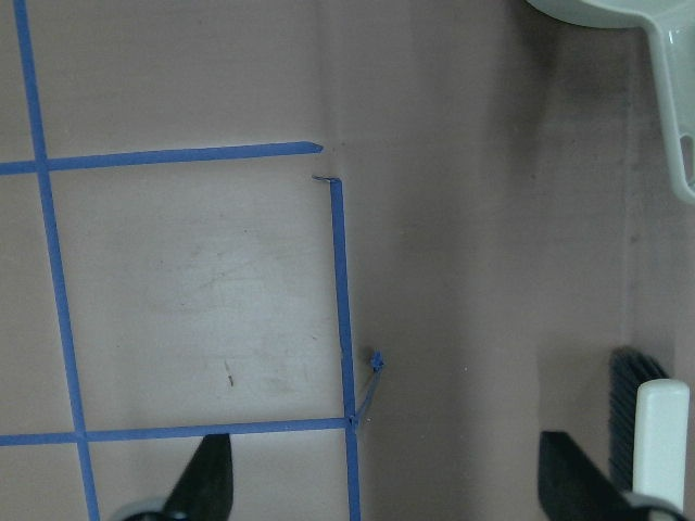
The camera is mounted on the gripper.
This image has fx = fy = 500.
L/R of the brush handle at 662,398 w.r.t. gripper: right
fingertip approach offset of the brush handle at 662,398 (millimeters): 212
